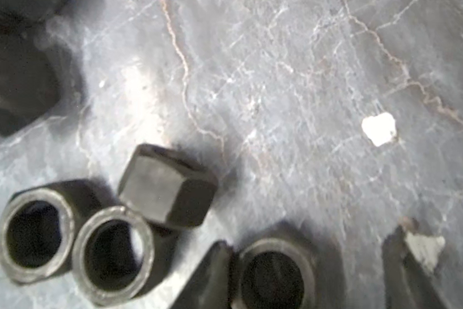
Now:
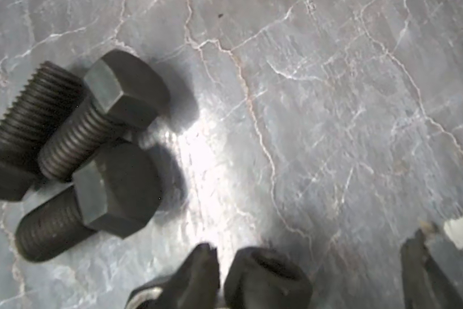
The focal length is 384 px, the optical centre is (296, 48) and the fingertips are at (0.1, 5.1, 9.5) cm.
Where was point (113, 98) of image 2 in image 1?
out of view
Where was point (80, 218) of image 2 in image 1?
out of view
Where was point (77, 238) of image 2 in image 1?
out of view
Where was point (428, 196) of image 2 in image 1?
[348, 94]
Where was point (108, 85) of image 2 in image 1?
out of view
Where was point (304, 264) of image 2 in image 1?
[215, 165]
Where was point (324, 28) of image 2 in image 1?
out of view
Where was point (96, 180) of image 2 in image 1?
out of view
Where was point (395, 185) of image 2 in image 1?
[314, 84]
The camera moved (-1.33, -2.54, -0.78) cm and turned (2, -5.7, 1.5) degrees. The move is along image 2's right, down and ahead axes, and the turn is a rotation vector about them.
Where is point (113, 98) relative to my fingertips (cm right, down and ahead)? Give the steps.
In image 1: out of view, so can't triangulate
Estimated depth ≈ 11.1 cm
Right of the camera = (x - centre x) × depth / focal length = (113 - 296) × 11.1 / 384 = -5.3 cm
Down from the camera = (y - centre y) × depth / focal length = (98 - 48) × 11.1 / 384 = 1.4 cm
Offset = (right, down, depth) - fingertips = (-5.3, 1.4, 11.1) - (0.1, 5.1, 9.5) = (-5.4, -3.7, 1.6) cm
Between the fingers? no
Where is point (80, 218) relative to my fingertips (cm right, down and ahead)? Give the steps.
In image 1: out of view, so can't triangulate
Estimated depth ≈ 11.1 cm
Right of the camera ≈ -6.3 cm
Down from the camera ≈ 4.6 cm
Offset = (right, down, depth) - fingertips = (-6.3, 4.6, 11.1) - (0.1, 5.1, 9.5) = (-6.4, -0.5, 1.6) cm
Between the fingers? no
